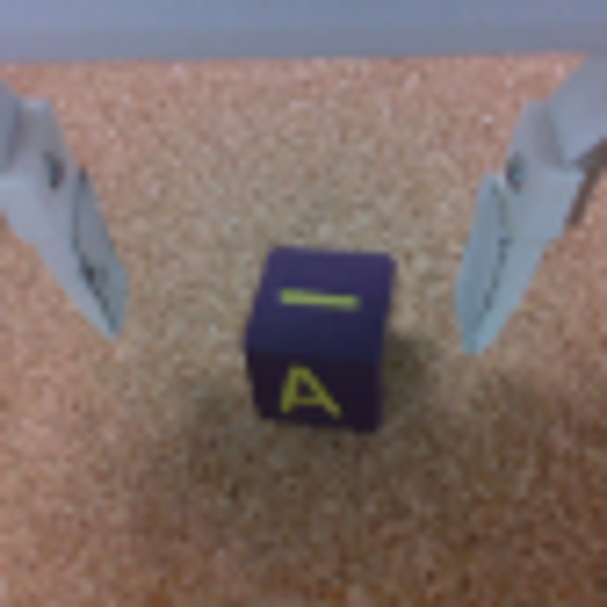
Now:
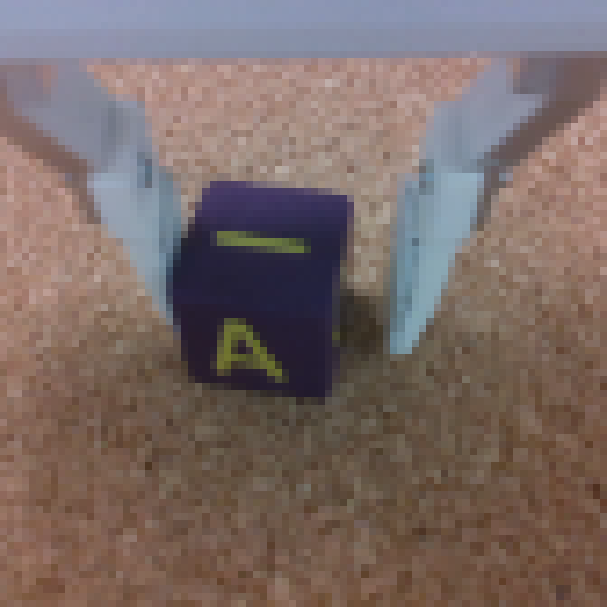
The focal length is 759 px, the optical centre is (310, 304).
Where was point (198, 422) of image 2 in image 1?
[272, 455]
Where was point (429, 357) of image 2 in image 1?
[470, 389]
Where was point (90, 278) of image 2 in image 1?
[166, 334]
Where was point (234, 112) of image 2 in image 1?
[279, 180]
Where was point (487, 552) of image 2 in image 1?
[533, 555]
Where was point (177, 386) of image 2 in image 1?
[249, 425]
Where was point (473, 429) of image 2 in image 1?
[512, 450]
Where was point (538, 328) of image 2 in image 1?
[564, 359]
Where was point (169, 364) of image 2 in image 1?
[242, 407]
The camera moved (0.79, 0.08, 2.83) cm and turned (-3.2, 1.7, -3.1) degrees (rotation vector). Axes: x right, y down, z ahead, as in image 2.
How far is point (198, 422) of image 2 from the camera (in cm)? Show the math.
Match in image 1: (272, 455)
Lens distortion: small
Without the rotation = (272, 455) rotated by (3.2, -1.7, 3.1) degrees = (243, 409)
Disparity in x = 243 - 198 = 45 px
Pixels from centre = 243 - 310 = -67 px
Depth = (focal length * move right - pixels from centre * move ahead) / disparity = (759 * 0.79 - (-67) * 2.83) / 45 = (599.61 - (-189.61)) / 45 = 789.22 / 45 = 17.5 cm
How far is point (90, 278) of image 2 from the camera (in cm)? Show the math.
Match in image 1: (166, 334)
Lens distortion: small
Without the rotation = (166, 334) rotated by (3.2, -1.7, 3.1) degrees = (142, 283)
Disparity in x = 142 - 90 = 52 px
Pixels from centre = 142 - 310 = -168 px
Depth = (focal length * move right - pixels from centre * move ahead) / disparity = (759 * 0.79 - (-168) * 2.83) / 52 = (599.61 - (-475.44)) / 52 = 1075.05 / 52 = 20.7 cm
